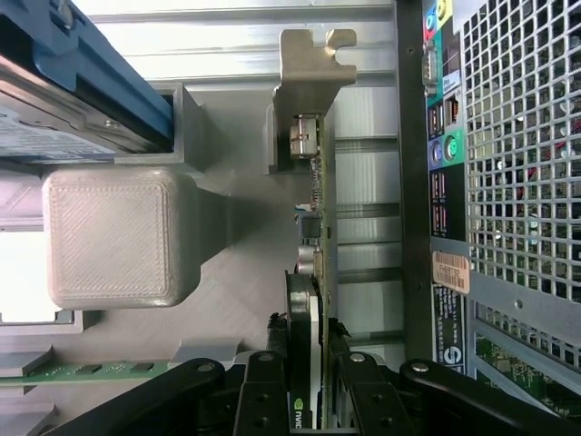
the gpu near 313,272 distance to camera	14.7 centimetres
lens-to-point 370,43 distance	21.6 centimetres
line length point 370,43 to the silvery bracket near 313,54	14.8 centimetres
